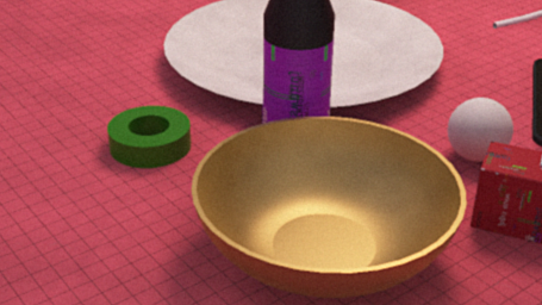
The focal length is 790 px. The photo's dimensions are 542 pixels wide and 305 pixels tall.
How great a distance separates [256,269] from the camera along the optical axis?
43.2 cm

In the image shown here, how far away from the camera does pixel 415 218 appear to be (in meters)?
0.514

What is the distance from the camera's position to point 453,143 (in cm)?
59.2

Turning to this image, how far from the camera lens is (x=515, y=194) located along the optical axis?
50.8cm

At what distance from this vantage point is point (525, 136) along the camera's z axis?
63.6 centimetres

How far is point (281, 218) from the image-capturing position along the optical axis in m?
0.532

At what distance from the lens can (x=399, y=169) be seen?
53.9 cm

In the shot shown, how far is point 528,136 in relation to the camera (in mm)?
636
